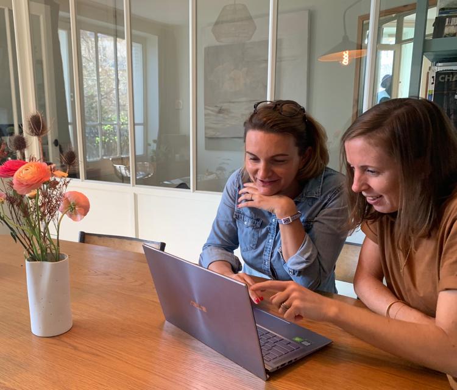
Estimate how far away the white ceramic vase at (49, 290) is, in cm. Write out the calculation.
Endpoints: (47, 261), (51, 336)
Physical span ≈ 18.4 cm
Span in pixels = √((51 − 47)² + (336 − 261)²) = 75 px
Focal length ≈ 390 px
Depth = focal length × physical span / span in pixels = 390 × 18.4 / 75 = 95.7 cm
